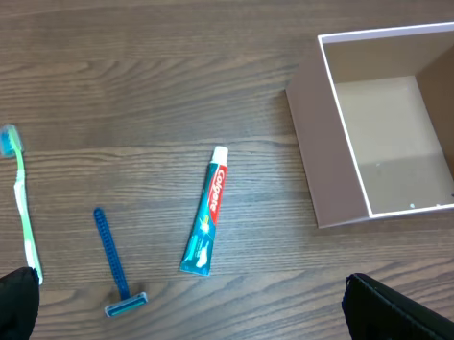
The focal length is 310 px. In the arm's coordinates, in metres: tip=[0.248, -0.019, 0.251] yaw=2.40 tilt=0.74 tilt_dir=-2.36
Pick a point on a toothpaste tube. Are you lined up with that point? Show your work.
Toothpaste tube: at (197, 258)
Going straight down, the gripper lands at: (180, 269)
Error right in the picture ≈ 0.018 m
Error up in the picture ≈ 0.012 m
Picture right, in the arm's axes = (cos(yaw), sin(yaw)) = (cos(2.40), sin(2.40)) = (-0.737, 0.675)
Picture up, in the arm's axes = (-sin(yaw), cos(yaw)) = (-0.675, -0.737)
Move = error right · picture right + error up · picture up = 0.018 · (-0.737, 0.675) + 0.012 · (-0.675, -0.737) = (-0.021, 0.003) m
Goal = tip + move = (0.248, -0.019) + (-0.021, 0.003) = (0.227, -0.016) m
Length of the move = √((-0.021)² + 0.003²) = 0.021 m
Lined up (within 0.02 m)? 0.021 ≥ 0.02, so no
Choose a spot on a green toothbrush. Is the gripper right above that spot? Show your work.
Green toothbrush: at (7, 134)
Going straight down, the gripper lands at: (180, 269)
Error right in the picture ≈ -0.209 m
Error up in the picture ≈ 0.149 m
Picture right, in the arm's axes = (cos(yaw), sin(yaw)) = (cos(2.40), sin(2.40)) = (-0.737, 0.675)
Picture up, in the arm's axes = (-sin(yaw), cos(yaw)) = (-0.675, -0.737)
Move = error right · picture right + error up · picture up = -0.209 · (-0.737, 0.675) + 0.149 · (-0.675, -0.737) = (0.053, -0.251) m
Goal = tip + move = (0.248, -0.019) + (0.053, -0.251) = (0.301, -0.270) m
Length of the move = √(0.053² + (-0.251)²) = 0.257 m
Lined up (within 0.02 m)? 0.257 ≥ 0.02, so no
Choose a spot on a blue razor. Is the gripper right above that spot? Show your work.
Blue razor: at (132, 302)
Going straight down, the gripper lands at: (180, 269)
Error right in the picture ≈ -0.048 m
Error up in the picture ≈ -0.033 m
Picture right, in the arm's axes = (cos(yaw), sin(yaw)) = (cos(2.40), sin(2.40)) = (-0.737, 0.675)
Picture up, in the arm's axes = (-sin(yaw), cos(yaw)) = (-0.675, -0.737)
Move = error right · picture right + error up · picture up = -0.048 · (-0.737, 0.675) + (-0.033) · (-0.675, -0.737) = (0.058, -0.008) m
Goal = tip + move = (0.248, -0.019) + (0.058, -0.008) = (0.306, -0.027) m
Length of the move = √(0.058² + (-0.008)²) = 0.059 m
Lined up (within 0.02 m)? 0.059 ≥ 0.02, so no
